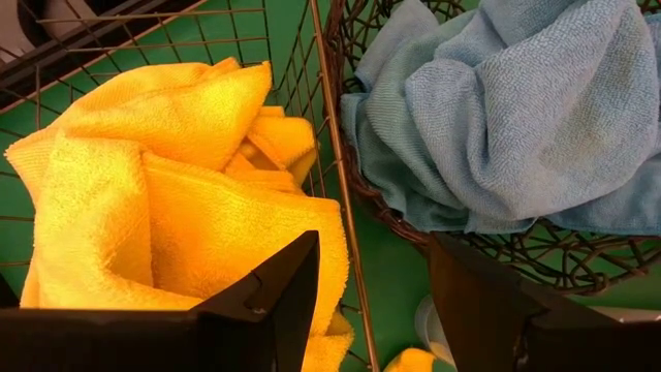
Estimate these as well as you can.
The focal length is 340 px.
**Give me the range from the camera to the surface at x=66, y=235.**
5.5 in.

**Which has the larger distance to the camera, the surface at x=457, y=163 or the surface at x=286, y=227?**
The surface at x=457, y=163.

**camera to the surface at x=324, y=61 distance pls**
8.2 in.

**From this vantage point, how far off is the surface at x=18, y=52?**
11.8 in.

**What's the distance to the surface at x=0, y=132 from the camera position?**
11.5 in.

**Guess how far the surface at x=281, y=138 is from the lens.**
8.7 in.

